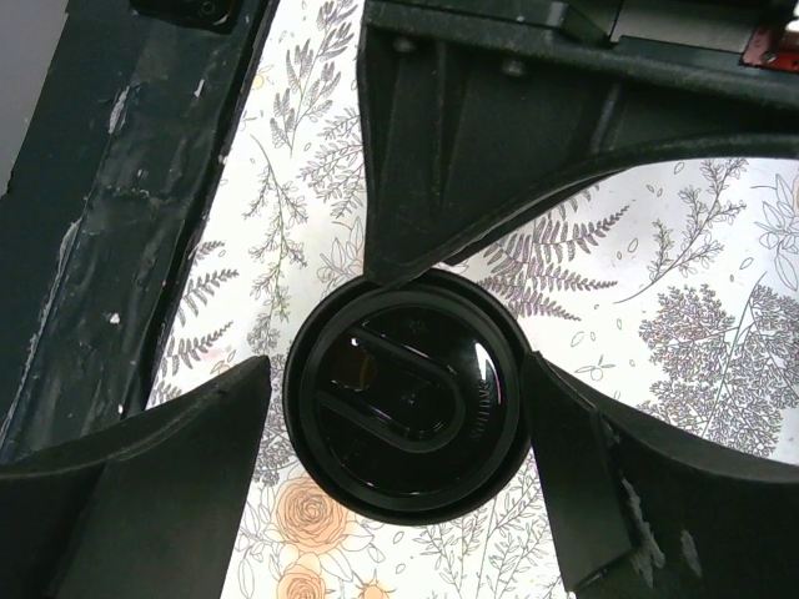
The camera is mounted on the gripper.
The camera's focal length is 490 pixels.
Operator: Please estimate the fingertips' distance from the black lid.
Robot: 1.7 centimetres from the fingertips.
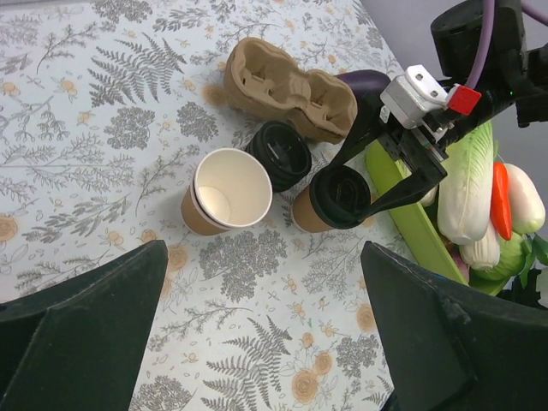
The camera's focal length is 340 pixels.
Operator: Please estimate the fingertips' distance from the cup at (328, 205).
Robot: 27.5 centimetres from the fingertips.
